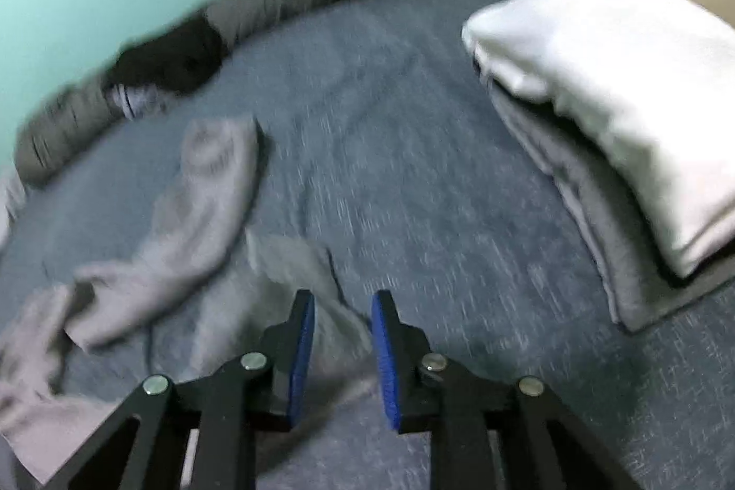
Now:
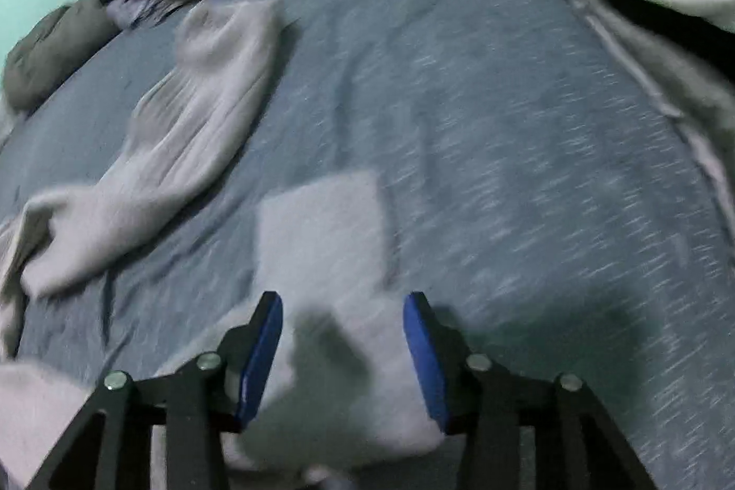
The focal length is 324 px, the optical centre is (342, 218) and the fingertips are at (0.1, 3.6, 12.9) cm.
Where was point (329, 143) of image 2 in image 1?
[296, 234]
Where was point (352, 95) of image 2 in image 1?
[311, 196]
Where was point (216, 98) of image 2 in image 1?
[216, 199]
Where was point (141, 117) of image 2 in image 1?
[161, 212]
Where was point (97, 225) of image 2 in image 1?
[138, 293]
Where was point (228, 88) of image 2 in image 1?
[224, 191]
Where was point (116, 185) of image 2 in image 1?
[148, 263]
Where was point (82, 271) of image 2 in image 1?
[127, 326]
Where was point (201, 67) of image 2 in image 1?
[202, 175]
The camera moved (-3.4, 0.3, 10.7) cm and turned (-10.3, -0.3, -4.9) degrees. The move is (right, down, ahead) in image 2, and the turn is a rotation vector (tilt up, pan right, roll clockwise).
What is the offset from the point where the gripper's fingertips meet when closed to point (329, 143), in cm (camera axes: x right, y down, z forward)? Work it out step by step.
Match in image 1: (296, 234)
Lens distortion: small
With the camera's turn undone = (296, 234) rotated by (10.3, 0.3, 4.9) degrees = (299, 172)
Shift in x = 299 - 329 = -30 px
Pixels from centre = 299 - 342 = -43 px
Depth = (focal length * move right - pixels from centre * move ahead) / shift = (324 * (-3.4) - (-43) * 10.7) / (-30) = (-1101.6 - (-460.1)) / (-30) = -641.5 / (-30) = 21.4 cm
Right of the camera = (x - centre x) * depth / focal length = (329 - 342) * 21.4 / 324 = -0.9 cm
Down from the camera = (y - centre y) * depth / focal length = (143 - 218) * 21.4 / 324 = -5.0 cm
Offset = (right, down, depth) - fingertips = (-0.9, -5.0, 21.4) - (0.1, 3.6, 12.9) = (-1.0, -8.6, 8.5) cm
Would the fingertips close on that exact spot? no
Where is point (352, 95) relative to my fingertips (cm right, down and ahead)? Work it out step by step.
Match in image 1: (311, 196)
Lens distortion: too large to triangulate
Estimated depth ≈ 22.0 cm
Right of the camera ≈ 0.7 cm
Down from the camera ≈ -8.8 cm
Offset = (right, down, depth) - fingertips = (0.7, -8.8, 22.0) - (0.1, 3.6, 12.9) = (0.6, -12.4, 9.1) cm
Would the fingertips close on that exact spot? no
